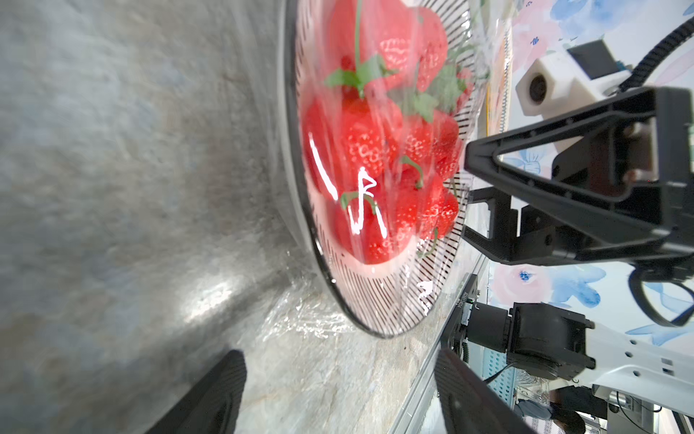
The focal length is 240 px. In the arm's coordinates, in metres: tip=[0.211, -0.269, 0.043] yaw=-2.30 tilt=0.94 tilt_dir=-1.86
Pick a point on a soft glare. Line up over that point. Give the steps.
Soft glare: pixel (210, 297)
Spot straight below the gripper: (290, 329)
Error right in the picture: about -0.035 m
Error up in the picture: about 0.027 m
Picture right, in the arm's axes = (cos(yaw), sin(yaw)) = (cos(-2.30), sin(-2.30)) = (-0.666, -0.746)
Picture up, in the arm's axes = (-sin(yaw), cos(yaw)) = (0.746, -0.666)
Move = error right * picture right + error up * picture up = -0.035 * (-0.666, -0.746) + 0.027 * (0.746, -0.666) = (0.043, 0.008) m
Target = tip + move = (0.211, -0.269) + (0.043, 0.008) = (0.254, -0.261) m
Distance to move = sqrt(0.043^2 + 0.008^2) = 0.044 m
Lined up before the move (within 0.02 m)? 0.044 >= 0.02, so no
